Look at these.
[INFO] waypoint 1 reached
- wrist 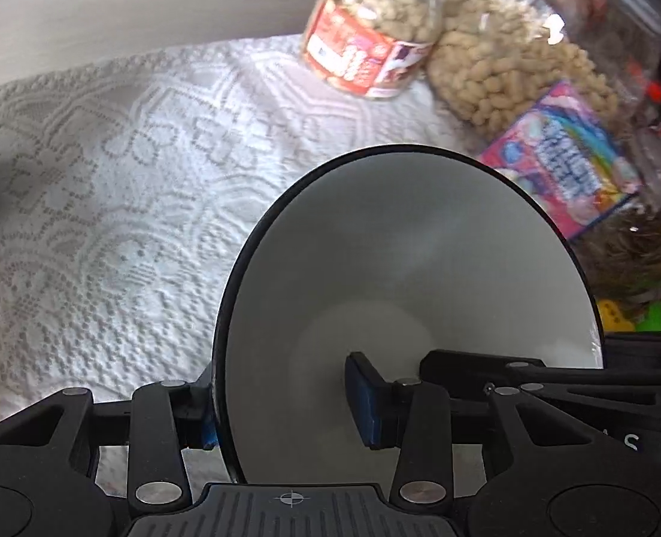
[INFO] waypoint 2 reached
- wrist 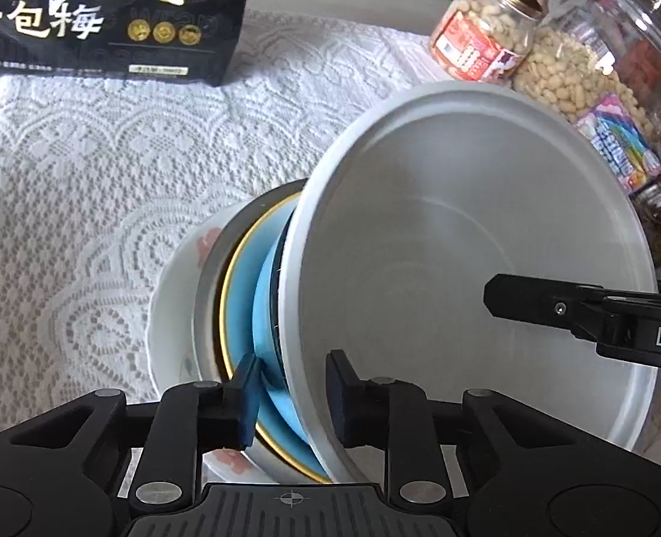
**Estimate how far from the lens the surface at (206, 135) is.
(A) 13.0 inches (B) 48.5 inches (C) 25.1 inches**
A

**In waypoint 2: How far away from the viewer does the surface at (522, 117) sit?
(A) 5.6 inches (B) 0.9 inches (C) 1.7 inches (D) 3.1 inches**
A

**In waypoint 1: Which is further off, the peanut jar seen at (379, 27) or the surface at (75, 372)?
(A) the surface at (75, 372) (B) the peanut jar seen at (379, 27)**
B

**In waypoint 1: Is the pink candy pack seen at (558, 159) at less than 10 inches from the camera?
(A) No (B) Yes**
A

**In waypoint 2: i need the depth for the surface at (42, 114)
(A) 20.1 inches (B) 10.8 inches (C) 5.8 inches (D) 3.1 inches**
B

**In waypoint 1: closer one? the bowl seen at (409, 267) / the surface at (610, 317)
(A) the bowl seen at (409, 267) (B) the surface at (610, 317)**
A

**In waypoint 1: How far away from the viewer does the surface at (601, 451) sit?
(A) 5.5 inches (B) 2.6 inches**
B

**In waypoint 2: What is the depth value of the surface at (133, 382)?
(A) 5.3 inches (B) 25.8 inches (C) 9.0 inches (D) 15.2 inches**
C

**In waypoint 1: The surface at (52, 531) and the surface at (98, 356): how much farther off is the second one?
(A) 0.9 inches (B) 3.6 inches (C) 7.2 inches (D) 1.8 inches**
C

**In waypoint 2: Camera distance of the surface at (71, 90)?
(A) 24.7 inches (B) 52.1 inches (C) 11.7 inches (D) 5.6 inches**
C

